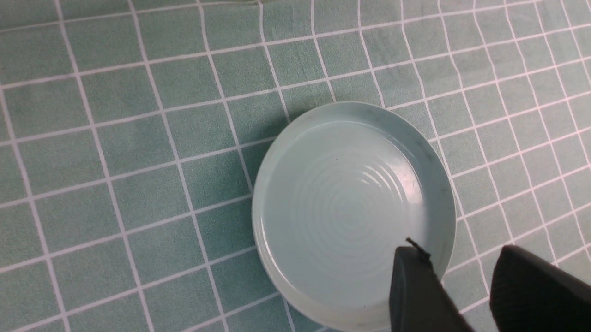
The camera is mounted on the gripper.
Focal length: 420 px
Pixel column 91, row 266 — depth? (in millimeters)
284
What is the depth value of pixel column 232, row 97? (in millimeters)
336
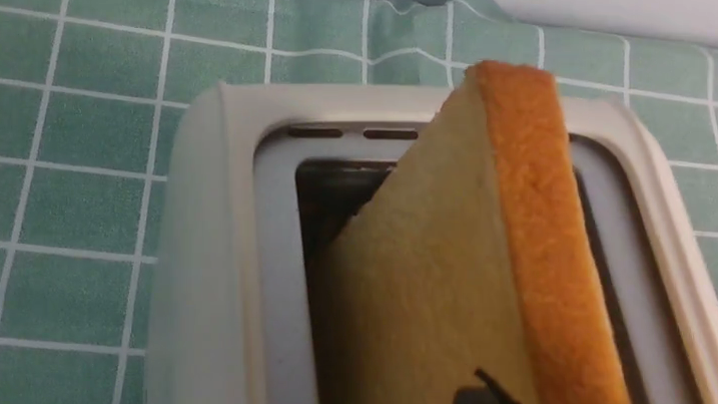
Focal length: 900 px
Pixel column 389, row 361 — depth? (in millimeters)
178
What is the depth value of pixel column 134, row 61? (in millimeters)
420
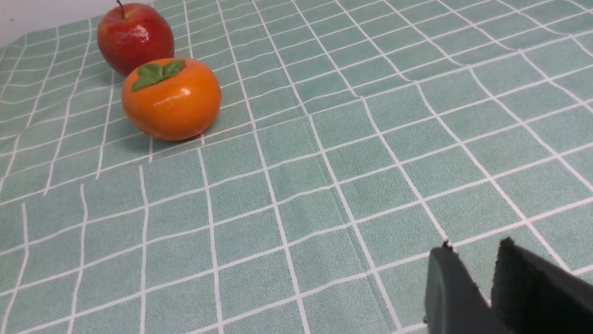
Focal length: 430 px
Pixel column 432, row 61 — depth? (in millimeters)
403
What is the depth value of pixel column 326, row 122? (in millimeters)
361
